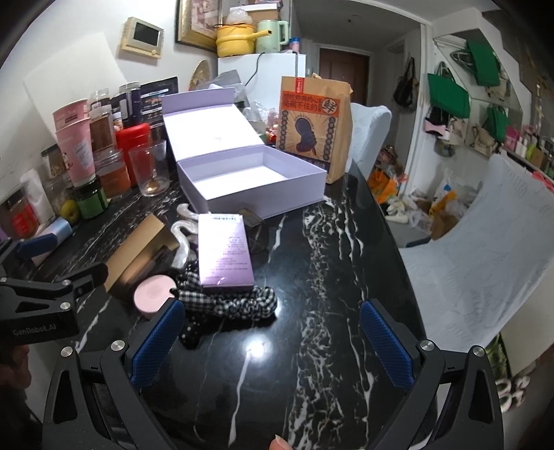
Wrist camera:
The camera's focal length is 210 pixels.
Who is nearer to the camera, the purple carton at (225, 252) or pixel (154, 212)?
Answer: Between the purple carton at (225, 252) and pixel (154, 212), the one that comes first in depth is the purple carton at (225, 252).
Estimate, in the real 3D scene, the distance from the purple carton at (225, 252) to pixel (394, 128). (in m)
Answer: The purple carton at (225, 252) and pixel (394, 128) are 2.791 metres apart.
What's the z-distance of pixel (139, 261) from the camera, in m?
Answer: The camera is separated from pixel (139, 261) by 0.192 metres.
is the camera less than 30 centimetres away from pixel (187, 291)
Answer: yes
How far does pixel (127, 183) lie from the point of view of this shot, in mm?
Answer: The camera sees pixel (127, 183) at a depth of 407 millimetres.
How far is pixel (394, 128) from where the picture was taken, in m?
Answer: Along the camera's viewing axis, pixel (394, 128) is 2.085 metres out.
